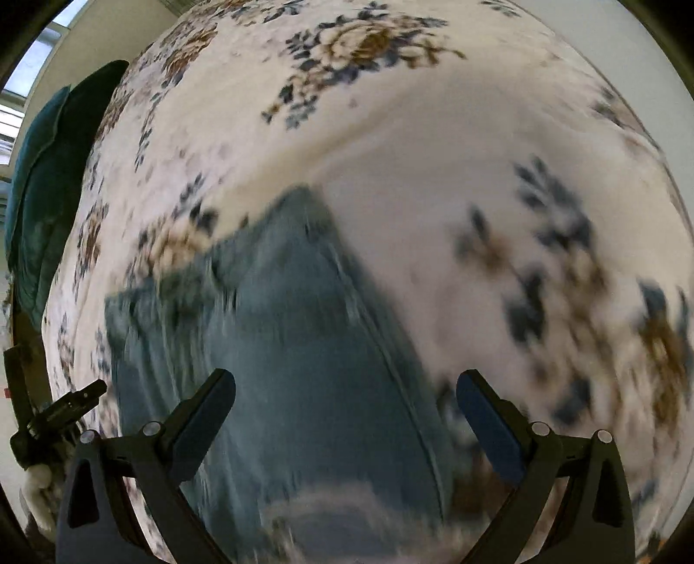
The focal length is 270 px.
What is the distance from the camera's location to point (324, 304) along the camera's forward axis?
0.679 ft

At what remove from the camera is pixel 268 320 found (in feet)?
0.727

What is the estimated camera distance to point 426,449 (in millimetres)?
168

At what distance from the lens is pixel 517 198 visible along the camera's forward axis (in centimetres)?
17.6

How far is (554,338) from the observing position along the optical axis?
0.159 m

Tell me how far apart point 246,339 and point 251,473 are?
0.455 ft

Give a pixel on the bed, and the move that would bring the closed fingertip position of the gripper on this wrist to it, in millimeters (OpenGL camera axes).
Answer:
(434, 152), offset (76, 158, -69)

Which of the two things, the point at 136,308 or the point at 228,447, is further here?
the point at 136,308

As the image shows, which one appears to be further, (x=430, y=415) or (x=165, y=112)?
(x=165, y=112)

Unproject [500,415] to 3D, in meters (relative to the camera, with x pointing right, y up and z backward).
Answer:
(0.053, -0.042, -0.073)

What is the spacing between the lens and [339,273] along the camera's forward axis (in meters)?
0.207

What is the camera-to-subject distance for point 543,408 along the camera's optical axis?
15.4 centimetres

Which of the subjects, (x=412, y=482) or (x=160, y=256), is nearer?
(x=412, y=482)

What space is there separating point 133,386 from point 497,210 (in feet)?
1.563

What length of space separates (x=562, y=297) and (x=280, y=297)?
0.768 ft

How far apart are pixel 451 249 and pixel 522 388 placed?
12.3 cm

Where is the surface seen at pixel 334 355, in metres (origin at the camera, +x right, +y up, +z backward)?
(-0.008, -0.048, -0.200)

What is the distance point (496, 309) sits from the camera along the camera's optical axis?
0.576 feet
